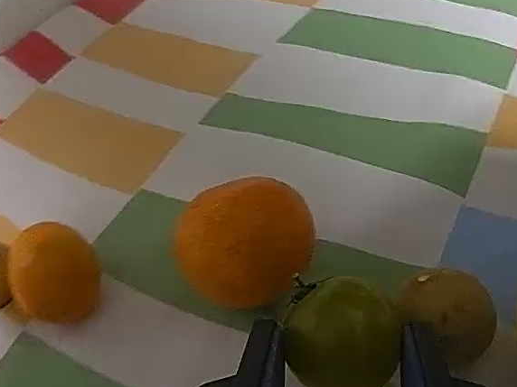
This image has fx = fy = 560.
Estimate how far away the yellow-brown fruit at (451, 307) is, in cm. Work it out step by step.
Physical size ≈ 2.6 cm
Opposite edges: (417, 274), (489, 345)
Size in pixels = √((489 − 417)² + (345 − 274)²) = 101 px
Depth = focal length × physical size / size in pixels = 560 × 2.6 / 101 = 14.4 cm
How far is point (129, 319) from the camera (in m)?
0.16
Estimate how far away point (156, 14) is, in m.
0.30
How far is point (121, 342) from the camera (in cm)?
15.6
